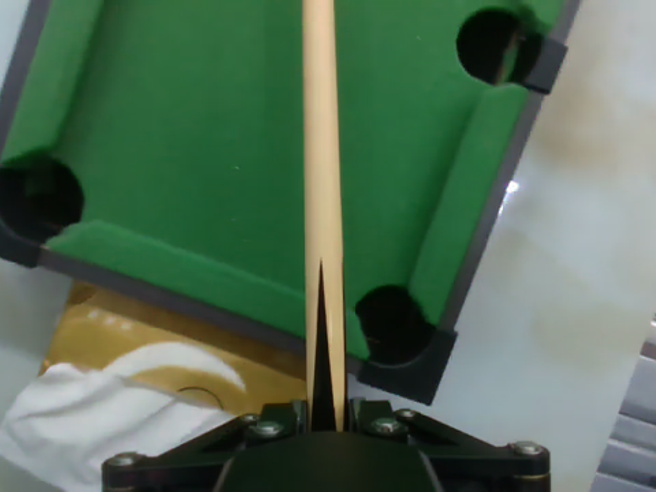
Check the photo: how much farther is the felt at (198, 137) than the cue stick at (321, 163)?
About 10.5 cm.
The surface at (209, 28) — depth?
About 28.9 cm.
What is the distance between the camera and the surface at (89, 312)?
About 30.0 cm.
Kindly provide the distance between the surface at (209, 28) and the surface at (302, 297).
About 13.4 cm.
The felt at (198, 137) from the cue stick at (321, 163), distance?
About 12.4 cm.
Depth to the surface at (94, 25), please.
About 27.2 cm.
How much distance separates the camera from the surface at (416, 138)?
About 30.2 cm.
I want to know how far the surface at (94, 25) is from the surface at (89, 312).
About 13.2 cm.
